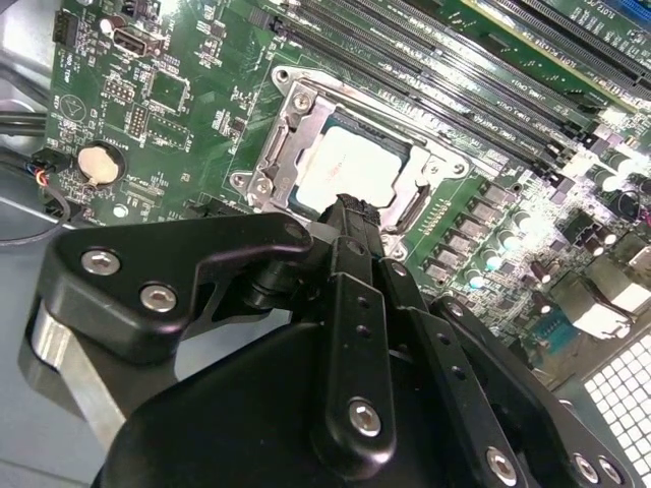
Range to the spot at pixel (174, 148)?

0.199m.

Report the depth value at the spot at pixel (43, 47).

0.191m.

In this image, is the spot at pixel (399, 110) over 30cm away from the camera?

No.

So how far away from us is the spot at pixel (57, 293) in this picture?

0.065m.

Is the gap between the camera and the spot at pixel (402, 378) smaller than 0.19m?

Yes.

